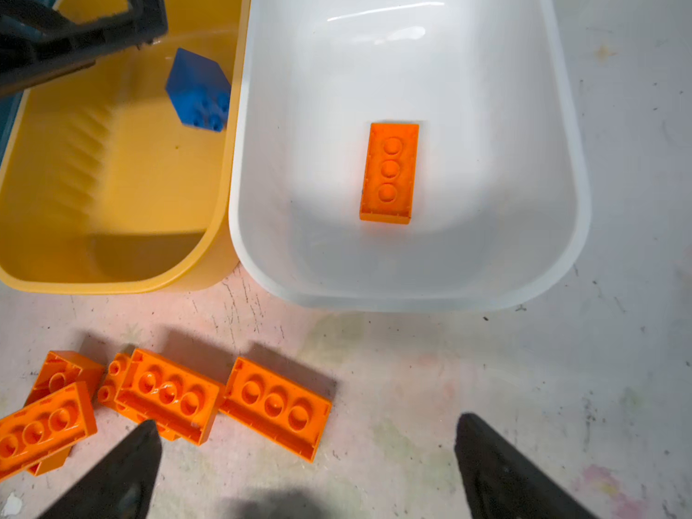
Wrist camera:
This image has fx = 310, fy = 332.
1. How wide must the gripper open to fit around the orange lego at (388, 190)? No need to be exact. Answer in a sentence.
I'd put it at 3 centimetres.
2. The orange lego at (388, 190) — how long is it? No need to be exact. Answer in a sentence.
That's around 7 centimetres.
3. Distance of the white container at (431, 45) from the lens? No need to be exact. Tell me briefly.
Depth: 24 centimetres.
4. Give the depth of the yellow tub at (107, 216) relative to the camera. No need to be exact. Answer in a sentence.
The yellow tub at (107, 216) sits about 26 centimetres away.
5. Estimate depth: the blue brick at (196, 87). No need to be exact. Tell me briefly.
Maybe 23 centimetres.
